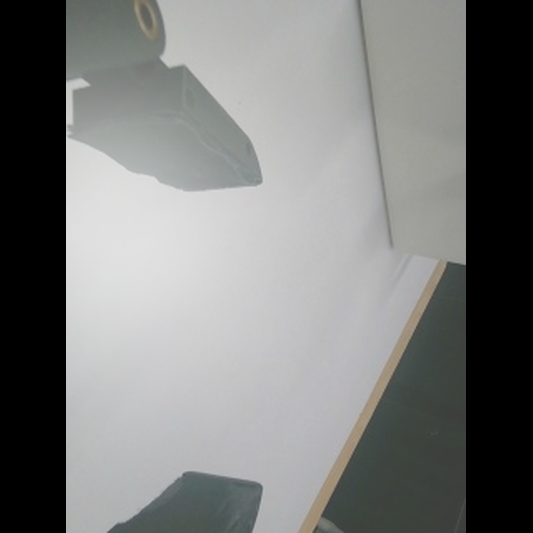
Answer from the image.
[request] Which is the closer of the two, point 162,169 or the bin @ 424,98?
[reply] Point 162,169
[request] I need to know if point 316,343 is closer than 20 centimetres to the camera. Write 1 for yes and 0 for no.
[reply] 0
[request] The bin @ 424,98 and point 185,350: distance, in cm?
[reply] Approximately 27.0 centimetres
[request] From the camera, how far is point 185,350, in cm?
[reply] Approximately 21.6 centimetres
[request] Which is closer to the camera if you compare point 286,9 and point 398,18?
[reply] Point 286,9
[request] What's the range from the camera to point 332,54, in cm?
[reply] Approximately 28.1 centimetres
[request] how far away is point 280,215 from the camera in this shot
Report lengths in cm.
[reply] Approximately 26.4 centimetres
